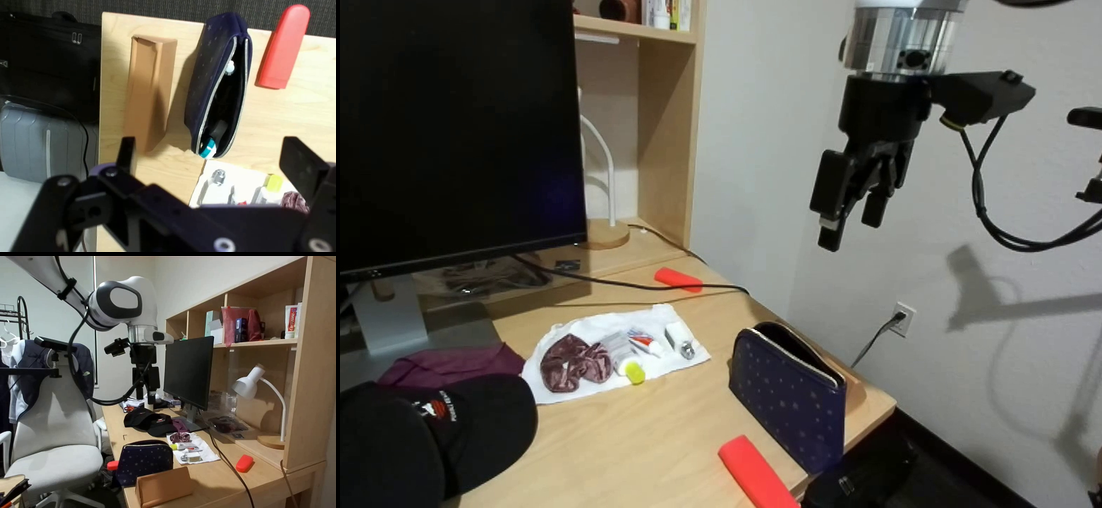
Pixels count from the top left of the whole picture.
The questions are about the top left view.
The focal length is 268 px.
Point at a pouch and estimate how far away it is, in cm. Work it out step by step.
Location: (202, 83)
Edge pixels: (205, 147), (233, 12)
Span in the image = √((233 − 205)² + (147 − 12)²) = 138 px
Actual span ≈ 18.0 cm
Depth = focal length × actual span / span in the image = 268 × 18.0 / 138 = 35.0 cm
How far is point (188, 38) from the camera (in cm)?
39.9
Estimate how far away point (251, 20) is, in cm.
109.2
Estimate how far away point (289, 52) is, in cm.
38.2
